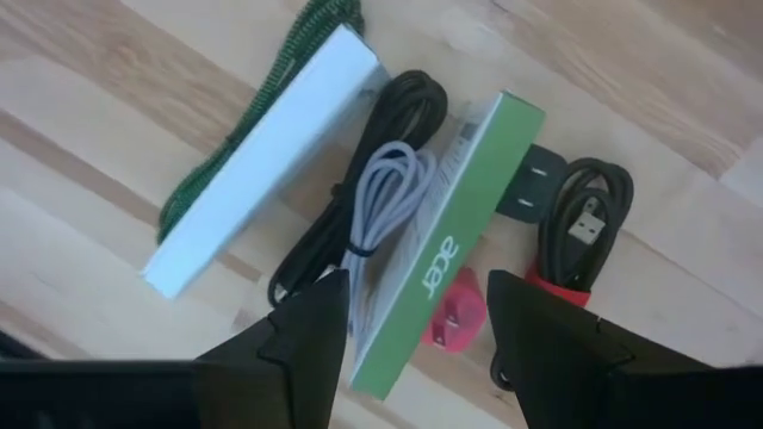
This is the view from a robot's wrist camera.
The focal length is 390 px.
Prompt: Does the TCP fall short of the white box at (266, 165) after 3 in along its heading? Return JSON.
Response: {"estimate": false}

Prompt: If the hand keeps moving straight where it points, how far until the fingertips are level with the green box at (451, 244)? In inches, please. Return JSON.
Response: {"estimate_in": 0.8}

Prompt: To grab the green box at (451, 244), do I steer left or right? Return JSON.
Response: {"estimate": "right"}

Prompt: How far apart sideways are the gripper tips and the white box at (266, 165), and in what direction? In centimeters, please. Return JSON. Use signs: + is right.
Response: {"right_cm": -5.0}

